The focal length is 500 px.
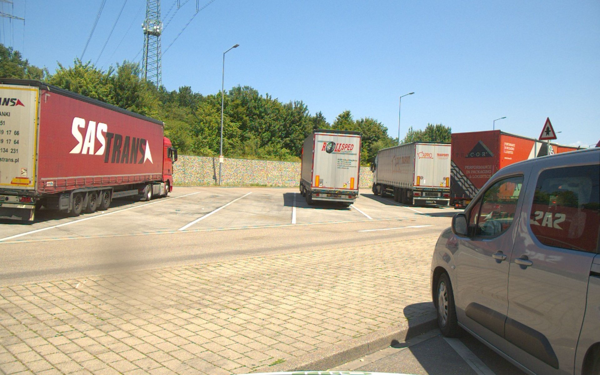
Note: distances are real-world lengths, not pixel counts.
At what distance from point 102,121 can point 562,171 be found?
18.6m

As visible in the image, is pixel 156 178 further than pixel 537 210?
Yes

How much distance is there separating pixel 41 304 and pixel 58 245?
6.58m

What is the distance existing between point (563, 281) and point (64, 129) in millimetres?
16135

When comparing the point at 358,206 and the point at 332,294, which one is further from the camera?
the point at 358,206

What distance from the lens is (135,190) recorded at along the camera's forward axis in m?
23.7

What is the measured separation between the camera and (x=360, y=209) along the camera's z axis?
89.8 ft

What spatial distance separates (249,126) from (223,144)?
15.7 ft

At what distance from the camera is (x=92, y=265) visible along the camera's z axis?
8609 millimetres

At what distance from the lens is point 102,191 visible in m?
19.8

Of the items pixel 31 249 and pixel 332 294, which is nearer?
pixel 332 294

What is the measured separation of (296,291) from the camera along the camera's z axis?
6610mm

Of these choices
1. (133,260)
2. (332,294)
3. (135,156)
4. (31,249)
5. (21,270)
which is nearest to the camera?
(332,294)

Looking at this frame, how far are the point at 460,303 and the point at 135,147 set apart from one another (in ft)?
67.9

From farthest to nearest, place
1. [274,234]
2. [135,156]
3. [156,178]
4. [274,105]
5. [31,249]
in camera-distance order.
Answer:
[274,105] → [156,178] → [135,156] → [274,234] → [31,249]

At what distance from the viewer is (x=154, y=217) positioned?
18523 millimetres

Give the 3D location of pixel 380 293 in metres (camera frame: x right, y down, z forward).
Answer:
(0.99, 1.36, 6.58)

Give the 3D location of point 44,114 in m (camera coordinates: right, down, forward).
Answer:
(-7.67, -1.97, 14.85)

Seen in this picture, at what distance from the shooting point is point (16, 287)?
613 cm

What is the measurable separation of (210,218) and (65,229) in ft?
18.6

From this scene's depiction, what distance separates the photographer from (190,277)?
7.25 metres

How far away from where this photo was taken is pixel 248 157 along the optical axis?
176 ft

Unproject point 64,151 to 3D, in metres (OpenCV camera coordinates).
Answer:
(-7.75, -1.03, 16.25)
